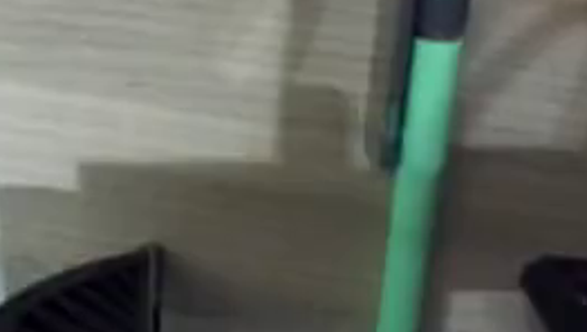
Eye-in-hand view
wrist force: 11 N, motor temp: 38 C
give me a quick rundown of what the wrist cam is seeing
A blurry close-up of a pale wood-grain surface with shadows across it. A slim green pen-like object with a dark end runs from the top edge to the bottom edge, right of center. Black gripper parts show in the two bottom corners.
Distance from camera to the slim green pen located at column 417, row 205: does it exceed 25 centimeters? True or false?
False
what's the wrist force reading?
11 N
Give the depth of the surface at column 222, row 218 relative to the camera. Measure in centimetres. Use a full sentence.
Relative to the camera, the surface at column 222, row 218 sits at a depth of 20.5 centimeters.
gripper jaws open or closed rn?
The jaws are open, with a wide gap between them.
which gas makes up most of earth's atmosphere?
Nitrogen
